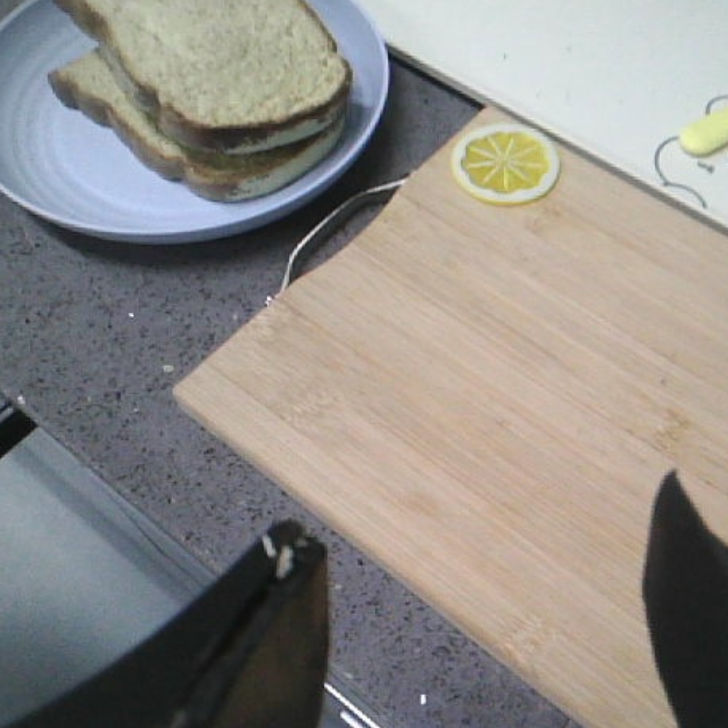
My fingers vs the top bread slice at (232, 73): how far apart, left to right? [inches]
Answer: left by 4.8 in
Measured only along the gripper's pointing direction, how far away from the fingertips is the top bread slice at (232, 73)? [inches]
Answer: roughly 12.7 in
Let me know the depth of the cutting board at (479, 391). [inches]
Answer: roughly 13.9 in
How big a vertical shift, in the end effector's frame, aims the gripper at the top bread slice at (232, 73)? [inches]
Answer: up by 2.6 in
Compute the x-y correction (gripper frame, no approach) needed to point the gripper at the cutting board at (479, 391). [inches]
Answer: right by 0.1 in; down by 2.6 in
